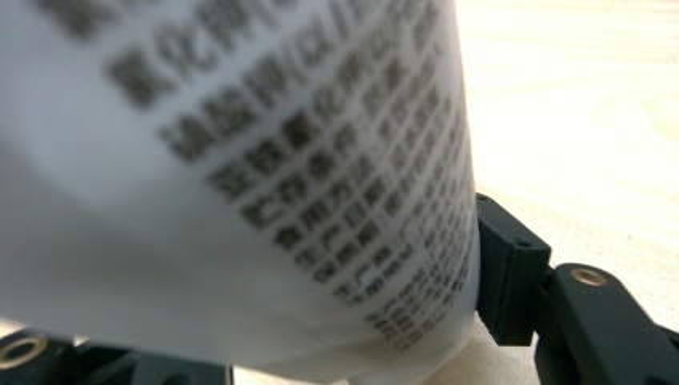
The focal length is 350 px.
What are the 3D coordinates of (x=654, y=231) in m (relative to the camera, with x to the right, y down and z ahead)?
(0.105, 0.013, 0.115)

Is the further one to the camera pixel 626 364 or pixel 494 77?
pixel 494 77

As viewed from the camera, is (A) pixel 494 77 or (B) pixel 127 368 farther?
(A) pixel 494 77

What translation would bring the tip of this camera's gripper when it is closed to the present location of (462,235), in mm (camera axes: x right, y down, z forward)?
(15, 0, -44)

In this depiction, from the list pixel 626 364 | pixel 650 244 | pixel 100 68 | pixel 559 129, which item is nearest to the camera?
pixel 100 68

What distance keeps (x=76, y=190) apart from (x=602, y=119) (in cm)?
18.2

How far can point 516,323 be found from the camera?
0.078 meters

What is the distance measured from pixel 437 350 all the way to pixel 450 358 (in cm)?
1.9

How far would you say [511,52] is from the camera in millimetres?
192

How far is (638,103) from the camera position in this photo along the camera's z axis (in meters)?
0.147

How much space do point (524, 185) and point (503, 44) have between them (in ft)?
0.340

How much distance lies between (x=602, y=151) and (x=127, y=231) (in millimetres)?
165

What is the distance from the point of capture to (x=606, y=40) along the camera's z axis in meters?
0.176

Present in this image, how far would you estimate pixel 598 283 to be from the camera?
68 mm

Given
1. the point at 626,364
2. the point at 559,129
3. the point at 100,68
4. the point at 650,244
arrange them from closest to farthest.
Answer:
1. the point at 100,68
2. the point at 626,364
3. the point at 650,244
4. the point at 559,129

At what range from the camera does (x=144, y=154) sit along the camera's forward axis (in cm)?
3.2

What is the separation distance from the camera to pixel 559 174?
5.39 inches

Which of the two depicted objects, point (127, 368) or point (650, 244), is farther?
point (650, 244)

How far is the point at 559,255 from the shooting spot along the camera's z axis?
4.66 inches

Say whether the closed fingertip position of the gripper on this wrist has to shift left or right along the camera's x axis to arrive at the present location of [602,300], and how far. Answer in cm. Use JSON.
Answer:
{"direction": "right", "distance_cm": 3.9}

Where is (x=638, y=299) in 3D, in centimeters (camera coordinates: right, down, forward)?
(9.1, 3.2, 10.4)

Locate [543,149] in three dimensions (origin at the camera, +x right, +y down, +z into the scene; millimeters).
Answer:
(87, -18, 146)

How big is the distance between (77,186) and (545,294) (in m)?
0.082

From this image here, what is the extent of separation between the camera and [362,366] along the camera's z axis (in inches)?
2.98

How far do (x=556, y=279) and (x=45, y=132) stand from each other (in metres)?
0.083

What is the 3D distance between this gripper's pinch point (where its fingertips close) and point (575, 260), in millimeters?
72

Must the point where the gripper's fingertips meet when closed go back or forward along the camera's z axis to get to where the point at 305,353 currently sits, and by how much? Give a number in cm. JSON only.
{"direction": "back", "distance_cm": 4.9}
